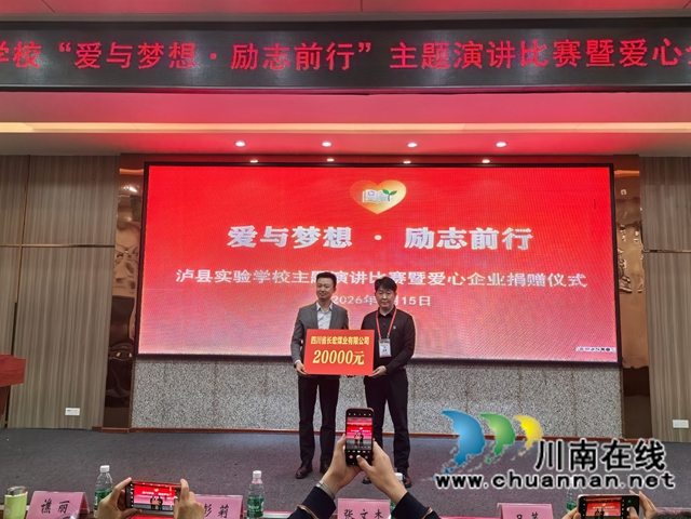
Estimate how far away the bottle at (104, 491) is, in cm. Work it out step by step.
Endpoints: (102, 465), (95, 514)
Actual size ≈ 19.1 cm
Apparent size = sqrt((102 - 95)^2 + (514 - 465)^2) = 49 px
Focal length ≈ 540 px
Depth = focal length * actual size / apparent size = 540 * 19.1 / 49 = 210.5 cm
